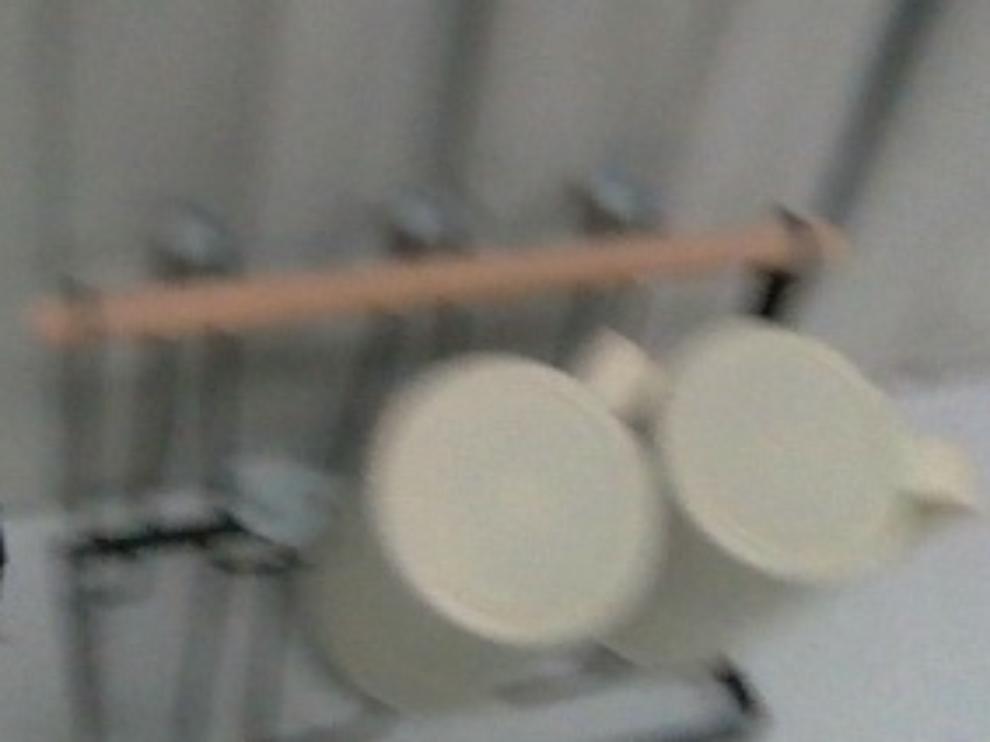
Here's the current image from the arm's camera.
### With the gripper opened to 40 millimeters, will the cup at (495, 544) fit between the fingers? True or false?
False

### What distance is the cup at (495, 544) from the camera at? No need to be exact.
Approximately 14 inches

